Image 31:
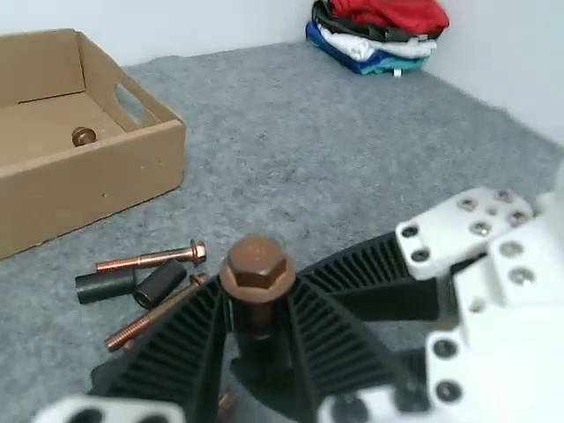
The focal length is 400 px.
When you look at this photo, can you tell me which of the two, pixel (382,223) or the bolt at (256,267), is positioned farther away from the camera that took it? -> Pixel (382,223).
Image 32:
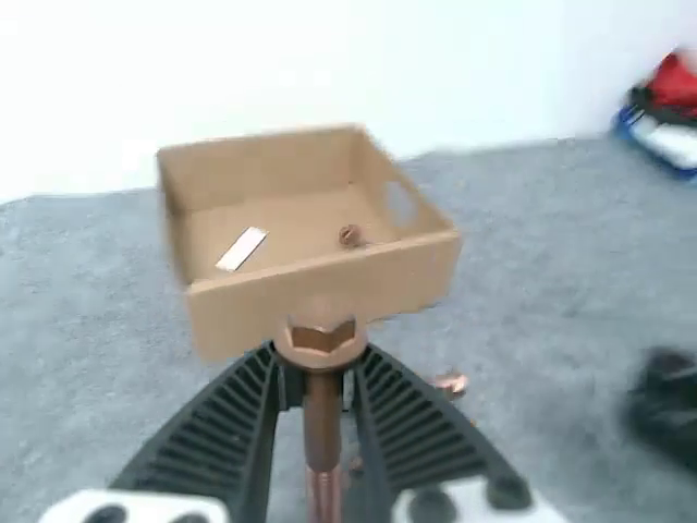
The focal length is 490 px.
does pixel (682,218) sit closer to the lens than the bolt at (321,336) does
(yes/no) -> No.
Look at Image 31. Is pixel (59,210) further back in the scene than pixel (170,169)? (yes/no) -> No.
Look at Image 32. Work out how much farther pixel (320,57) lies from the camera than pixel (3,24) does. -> 10.6 cm.
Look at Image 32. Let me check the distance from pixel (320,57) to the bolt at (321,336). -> 43.5 cm.
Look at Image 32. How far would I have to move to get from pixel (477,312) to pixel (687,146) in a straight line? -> 39.5 cm.
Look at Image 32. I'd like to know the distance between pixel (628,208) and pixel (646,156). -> 15.4 cm.
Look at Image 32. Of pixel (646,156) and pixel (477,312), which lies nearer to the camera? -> Pixel (477,312).
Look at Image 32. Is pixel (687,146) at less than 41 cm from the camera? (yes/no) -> No.
